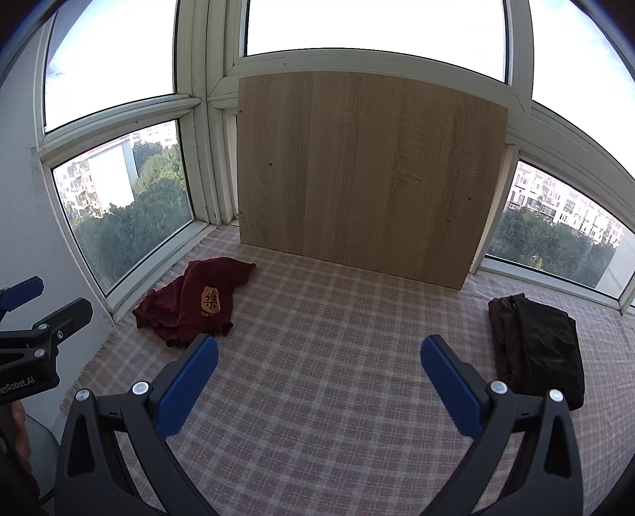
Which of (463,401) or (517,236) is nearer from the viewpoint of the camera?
(463,401)

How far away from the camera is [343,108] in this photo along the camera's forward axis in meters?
0.387

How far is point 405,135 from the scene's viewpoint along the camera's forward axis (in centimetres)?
37.9

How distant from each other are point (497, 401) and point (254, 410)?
1.061ft

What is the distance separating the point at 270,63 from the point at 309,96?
142mm

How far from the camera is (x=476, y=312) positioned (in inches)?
17.27

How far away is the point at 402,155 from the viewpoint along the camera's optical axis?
1.314 ft

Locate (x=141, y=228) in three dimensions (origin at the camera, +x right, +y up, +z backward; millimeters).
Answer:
(-424, 87, -466)

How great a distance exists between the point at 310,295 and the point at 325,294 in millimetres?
28

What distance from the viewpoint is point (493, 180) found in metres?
0.359

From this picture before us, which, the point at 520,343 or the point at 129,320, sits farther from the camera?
the point at 129,320

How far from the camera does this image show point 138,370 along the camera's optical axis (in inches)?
12.16

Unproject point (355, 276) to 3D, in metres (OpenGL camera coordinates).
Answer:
(0.078, -0.025, -0.521)

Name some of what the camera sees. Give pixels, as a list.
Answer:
- folded dark brown garment (540, 349)

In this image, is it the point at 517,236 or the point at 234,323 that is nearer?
the point at 234,323

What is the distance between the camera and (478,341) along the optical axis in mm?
380

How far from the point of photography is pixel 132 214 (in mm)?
432

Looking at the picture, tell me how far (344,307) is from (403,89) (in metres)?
0.423
